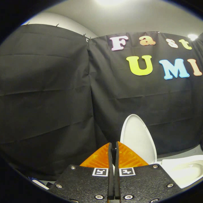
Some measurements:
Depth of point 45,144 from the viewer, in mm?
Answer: It's 499 mm away.
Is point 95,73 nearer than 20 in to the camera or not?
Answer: no
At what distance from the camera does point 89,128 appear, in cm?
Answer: Roughly 88 cm from the viewpoint.
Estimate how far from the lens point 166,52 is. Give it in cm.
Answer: Estimated at 86 cm.
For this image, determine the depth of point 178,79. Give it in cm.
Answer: That's 80 cm.
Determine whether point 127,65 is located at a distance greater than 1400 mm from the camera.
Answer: no
